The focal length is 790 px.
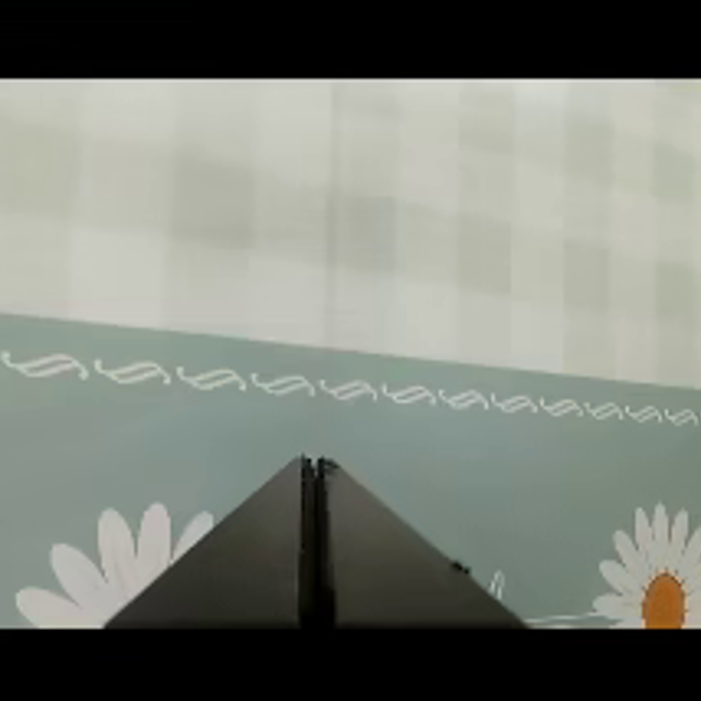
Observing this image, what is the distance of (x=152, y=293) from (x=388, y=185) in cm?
13.7

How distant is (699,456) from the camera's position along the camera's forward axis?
0.504 m

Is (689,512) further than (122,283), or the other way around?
(689,512)

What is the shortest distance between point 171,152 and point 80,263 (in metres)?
0.065

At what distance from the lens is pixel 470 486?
0.407 m

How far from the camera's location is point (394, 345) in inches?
15.40

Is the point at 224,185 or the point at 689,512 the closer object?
the point at 224,185

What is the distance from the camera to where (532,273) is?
0.444 metres

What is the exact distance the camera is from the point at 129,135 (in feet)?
1.085

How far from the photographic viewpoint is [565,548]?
1.431 feet

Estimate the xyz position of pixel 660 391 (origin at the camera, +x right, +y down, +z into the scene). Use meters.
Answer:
(0.191, 0.025, 0.491)

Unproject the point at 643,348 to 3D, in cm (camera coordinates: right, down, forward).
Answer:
(17.9, -0.1, 48.7)

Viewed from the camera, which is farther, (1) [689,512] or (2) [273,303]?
(1) [689,512]

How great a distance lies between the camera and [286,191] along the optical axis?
0.367 m

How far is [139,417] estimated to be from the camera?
321mm

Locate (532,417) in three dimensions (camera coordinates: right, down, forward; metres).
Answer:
(0.100, 0.037, 0.434)

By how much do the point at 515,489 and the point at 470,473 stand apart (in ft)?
0.107

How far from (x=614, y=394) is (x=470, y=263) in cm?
12.7

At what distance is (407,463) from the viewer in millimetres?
388

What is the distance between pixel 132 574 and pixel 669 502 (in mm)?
332

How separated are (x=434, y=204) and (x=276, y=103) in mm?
98
